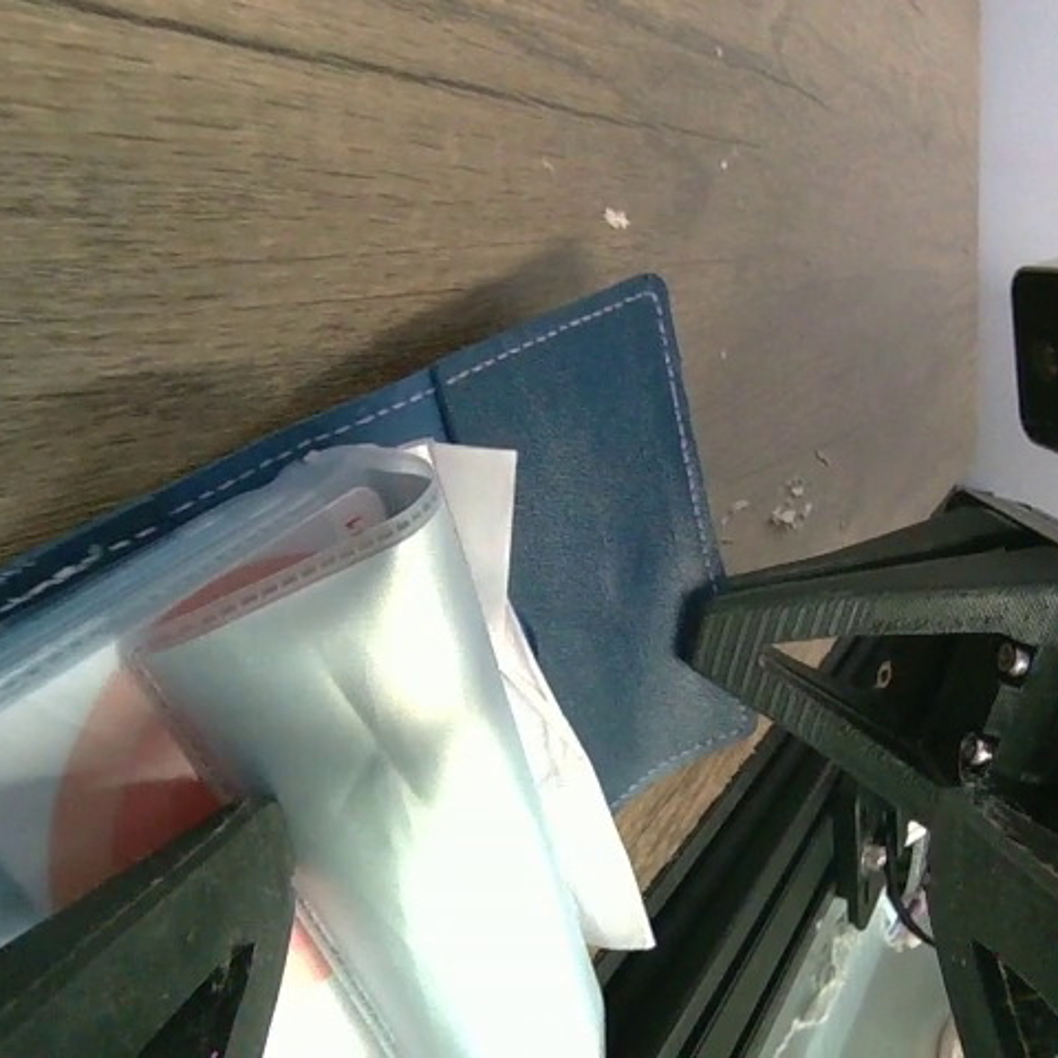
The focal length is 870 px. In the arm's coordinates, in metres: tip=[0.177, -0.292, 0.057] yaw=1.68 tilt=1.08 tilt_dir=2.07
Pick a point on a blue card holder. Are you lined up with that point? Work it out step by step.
Blue card holder: at (578, 391)
Going straight down, the gripper lands at: (487, 820)
Gap right in the image ≈ 0.047 m
Gap up in the image ≈ 0.054 m
Image right, in the arm's axes = (cos(yaw), sin(yaw)) = (cos(1.68), sin(1.68)) = (-0.109, 0.994)
Image up, in the arm's axes = (-sin(yaw), cos(yaw)) = (-0.994, -0.109)
Move = gap right × image right + gap up × image up = 0.047 × (-0.109, 0.994) + 0.054 × (-0.994, -0.109) = (-0.059, 0.041) m
New position = tip + move = (0.177, -0.292) + (-0.059, 0.041) = (0.118, -0.251) m
Distance to move = √((-0.059)² + 0.041²) = 0.072 m
Lined up (within 0.02 m)? 0.072 ≥ 0.02, so no
